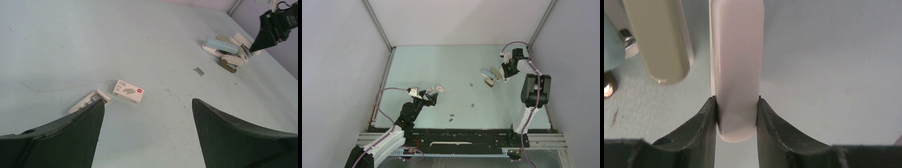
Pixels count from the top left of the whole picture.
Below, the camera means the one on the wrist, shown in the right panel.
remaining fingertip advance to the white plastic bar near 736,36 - 0.3 in
